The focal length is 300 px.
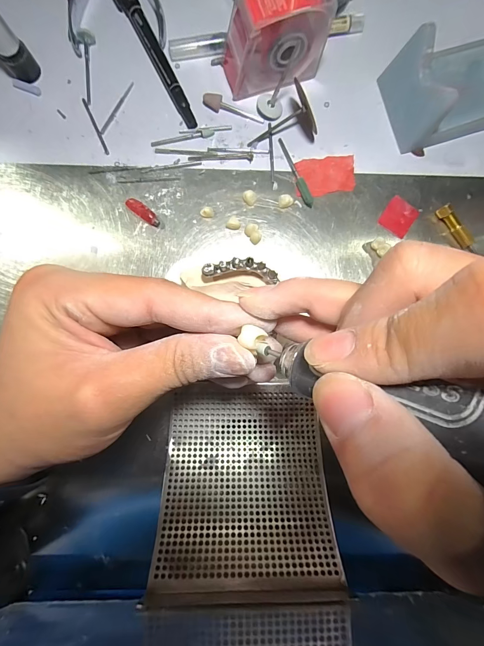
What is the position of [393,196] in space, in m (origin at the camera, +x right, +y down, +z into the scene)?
(0.109, -0.091, 0.219)

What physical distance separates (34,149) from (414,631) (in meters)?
0.36

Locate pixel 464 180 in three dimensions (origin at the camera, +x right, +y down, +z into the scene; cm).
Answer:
(16.3, -10.5, 22.3)

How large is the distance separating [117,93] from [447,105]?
220 millimetres

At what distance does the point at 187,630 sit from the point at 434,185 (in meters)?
0.31

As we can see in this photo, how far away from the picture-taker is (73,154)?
21.7cm

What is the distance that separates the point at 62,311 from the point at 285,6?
20.5 cm

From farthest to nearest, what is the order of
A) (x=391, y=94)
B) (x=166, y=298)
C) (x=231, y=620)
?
(x=391, y=94) > (x=231, y=620) > (x=166, y=298)

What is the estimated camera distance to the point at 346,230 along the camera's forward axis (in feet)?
0.71

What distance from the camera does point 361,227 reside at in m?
0.22

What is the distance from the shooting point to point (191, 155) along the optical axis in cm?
21.9

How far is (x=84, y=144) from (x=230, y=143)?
105mm

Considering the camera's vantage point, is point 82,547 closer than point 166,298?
No

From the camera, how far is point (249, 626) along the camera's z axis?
15.5cm

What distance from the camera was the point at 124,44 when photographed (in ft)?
0.72

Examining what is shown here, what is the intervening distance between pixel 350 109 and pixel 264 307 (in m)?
0.20

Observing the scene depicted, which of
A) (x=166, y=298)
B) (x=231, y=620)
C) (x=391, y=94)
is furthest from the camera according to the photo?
(x=391, y=94)

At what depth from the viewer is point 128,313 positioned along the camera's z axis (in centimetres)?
11.6

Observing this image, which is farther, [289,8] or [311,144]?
[311,144]

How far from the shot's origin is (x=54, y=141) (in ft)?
0.71

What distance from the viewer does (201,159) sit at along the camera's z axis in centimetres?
21.9

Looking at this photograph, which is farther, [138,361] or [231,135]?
[231,135]

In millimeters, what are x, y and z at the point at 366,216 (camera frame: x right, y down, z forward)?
(90, -77, 219)
